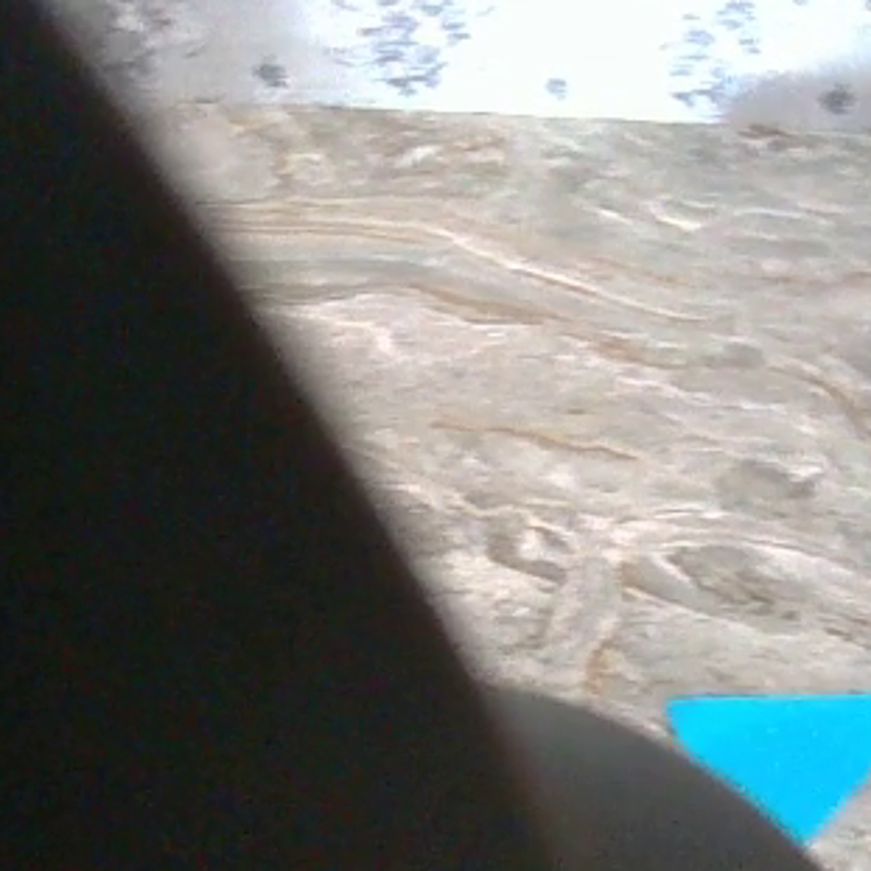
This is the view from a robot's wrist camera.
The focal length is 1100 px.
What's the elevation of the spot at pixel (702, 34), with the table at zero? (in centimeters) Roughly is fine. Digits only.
4
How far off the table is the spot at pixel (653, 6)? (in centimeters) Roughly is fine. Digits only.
5
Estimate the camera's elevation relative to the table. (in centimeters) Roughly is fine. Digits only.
28
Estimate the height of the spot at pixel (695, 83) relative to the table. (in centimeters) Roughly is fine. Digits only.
2
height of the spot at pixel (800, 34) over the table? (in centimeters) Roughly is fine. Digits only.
4
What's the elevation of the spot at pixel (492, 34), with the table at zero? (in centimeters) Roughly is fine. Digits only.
3
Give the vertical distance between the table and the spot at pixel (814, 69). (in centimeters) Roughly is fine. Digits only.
3
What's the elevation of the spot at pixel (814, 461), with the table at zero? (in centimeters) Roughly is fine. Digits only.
0
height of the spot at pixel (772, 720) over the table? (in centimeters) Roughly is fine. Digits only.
0
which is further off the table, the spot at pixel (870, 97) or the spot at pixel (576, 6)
spot at pixel (576, 6)
